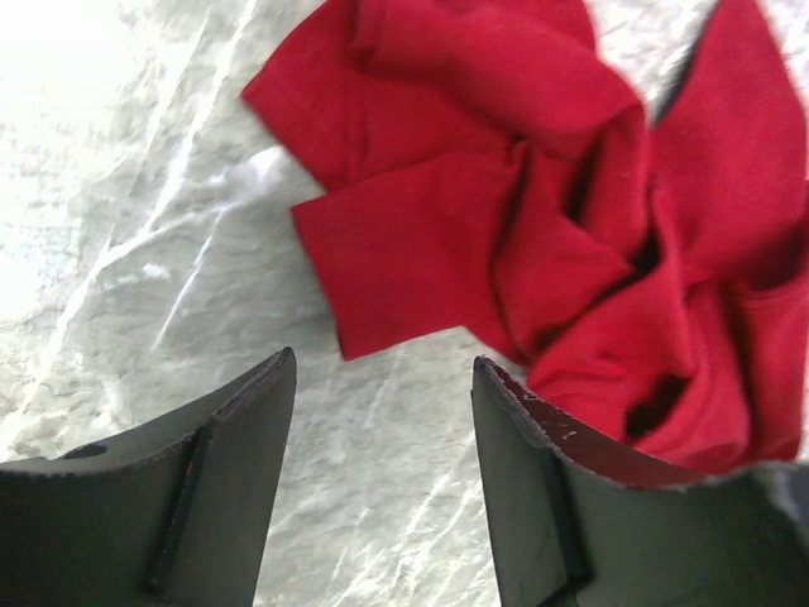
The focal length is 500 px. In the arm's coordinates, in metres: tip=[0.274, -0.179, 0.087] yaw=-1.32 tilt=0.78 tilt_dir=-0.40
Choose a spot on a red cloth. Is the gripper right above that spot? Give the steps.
Red cloth: at (507, 201)
Where the gripper would land: (302, 305)
Offset right in the picture ≈ 0.088 m
Offset up in the picture ≈ 0.041 m
Picture right, in the arm's axes = (cos(yaw), sin(yaw)) = (cos(-1.32), sin(-1.32)) = (0.248, -0.969)
Picture up, in the arm's axes = (-sin(yaw), cos(yaw)) = (0.969, 0.248)
Move = offset right × picture right + offset up × picture up = 0.088 × (0.248, -0.969) + 0.041 × (0.969, 0.248) = (0.062, -0.075) m
New position = tip + move = (0.274, -0.179) + (0.062, -0.075) = (0.336, -0.254) m
Length of the move = √(0.062² + (-0.075)²) = 0.097 m
Lined up (within 0.02 m)? 0.097 ≥ 0.02, so no
